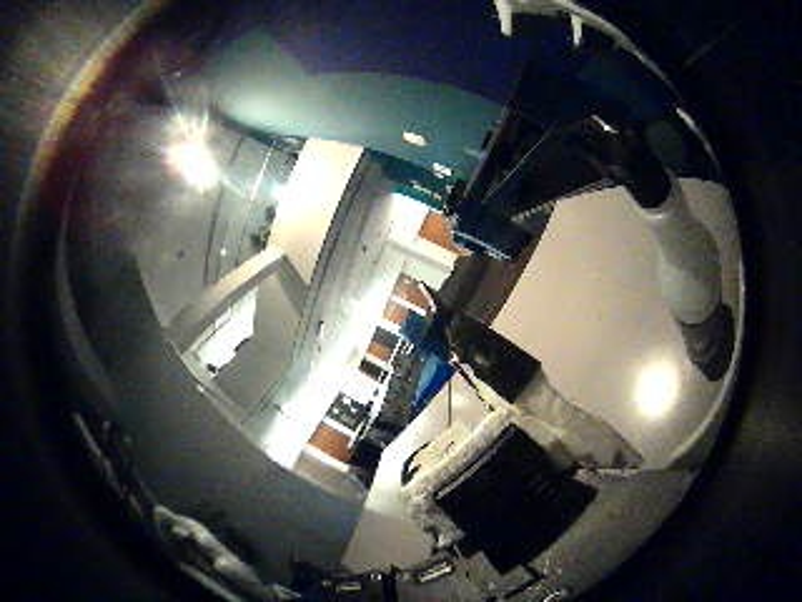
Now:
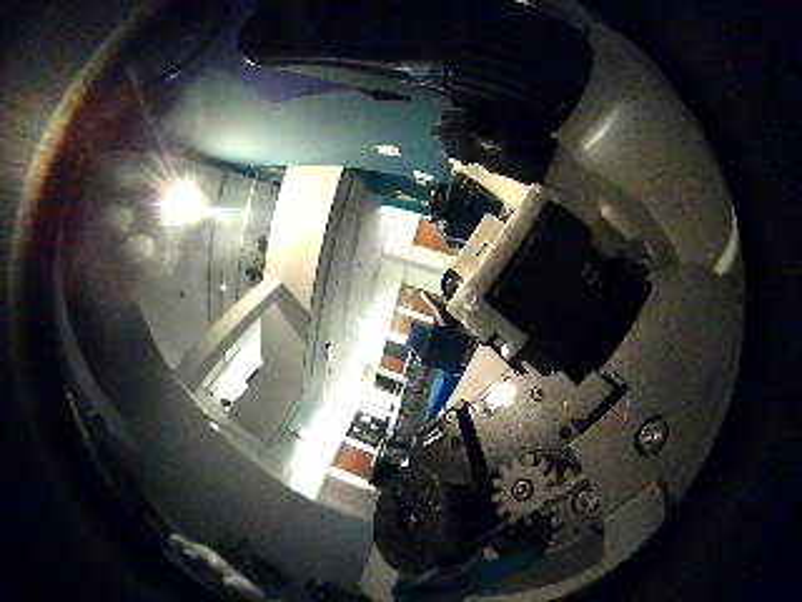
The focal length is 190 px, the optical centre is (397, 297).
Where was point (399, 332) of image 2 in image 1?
[390, 320]
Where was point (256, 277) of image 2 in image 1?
[260, 245]
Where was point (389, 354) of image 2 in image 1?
[377, 341]
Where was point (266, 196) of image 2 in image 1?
[281, 166]
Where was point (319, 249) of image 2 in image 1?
[327, 226]
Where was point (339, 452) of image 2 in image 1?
[316, 431]
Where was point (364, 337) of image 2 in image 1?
[356, 320]
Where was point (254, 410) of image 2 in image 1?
[239, 378]
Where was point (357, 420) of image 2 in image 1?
[338, 401]
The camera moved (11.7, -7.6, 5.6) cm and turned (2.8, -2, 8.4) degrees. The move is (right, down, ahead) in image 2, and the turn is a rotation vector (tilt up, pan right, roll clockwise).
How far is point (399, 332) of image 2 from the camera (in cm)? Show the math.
Match in image 1: (390, 320)
Lens distortion: small
With the camera's turn undone = (390, 320) rotated by (-2.8, 2, -8.4) degrees = (401, 330)
Disparity in x = 401 - 399 = 2 px, too small to triangulate
Estimated depth ≈ 641.0 cm
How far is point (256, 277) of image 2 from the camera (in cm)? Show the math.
Match in image 1: (260, 245)
Lens distortion: too large to triangulate
Estimated depth ≈ 408.0 cm
